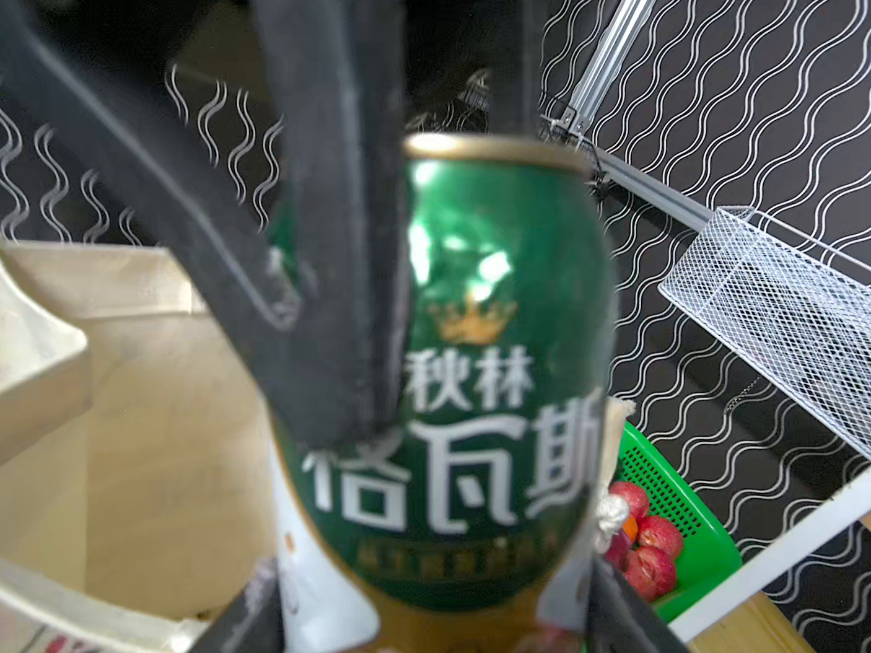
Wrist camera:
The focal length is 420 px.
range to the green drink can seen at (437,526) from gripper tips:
1.6 inches.
